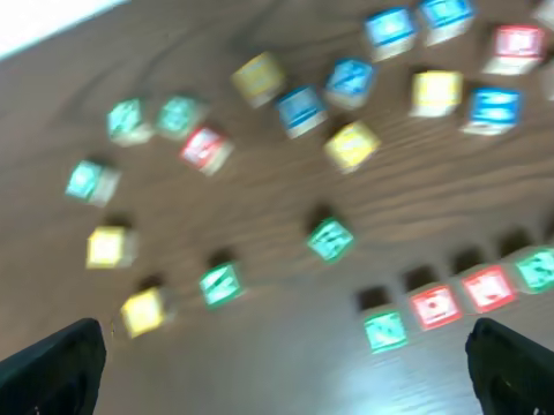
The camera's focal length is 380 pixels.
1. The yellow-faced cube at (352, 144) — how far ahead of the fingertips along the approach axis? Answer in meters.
0.25 m
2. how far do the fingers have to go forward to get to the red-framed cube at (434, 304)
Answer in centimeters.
17 cm
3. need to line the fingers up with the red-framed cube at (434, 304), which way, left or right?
Right
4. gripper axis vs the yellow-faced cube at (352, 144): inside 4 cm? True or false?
False
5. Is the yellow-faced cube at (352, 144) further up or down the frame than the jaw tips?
Up
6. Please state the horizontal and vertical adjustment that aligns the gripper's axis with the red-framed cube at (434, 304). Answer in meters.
Right 0.13 m, down 0.14 m
